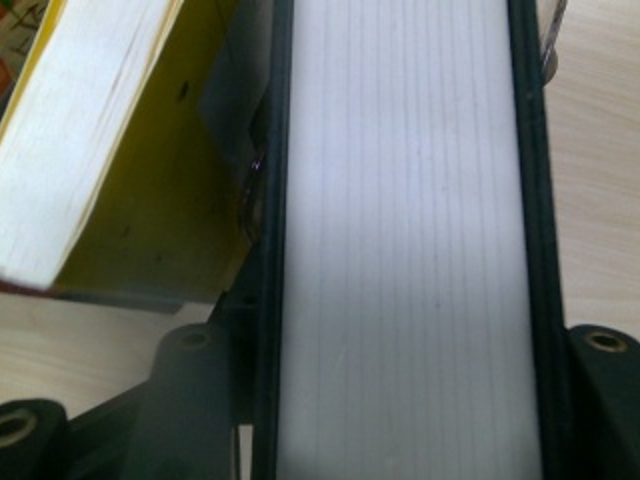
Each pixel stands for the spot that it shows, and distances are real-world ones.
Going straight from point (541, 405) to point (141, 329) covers 26.6 cm.
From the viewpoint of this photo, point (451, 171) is 7.0 cm away.
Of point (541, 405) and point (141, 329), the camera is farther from point (141, 329).
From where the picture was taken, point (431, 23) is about 7.6 cm away.
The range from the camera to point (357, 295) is 6.7 cm.
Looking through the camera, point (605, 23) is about 30.5 cm away.
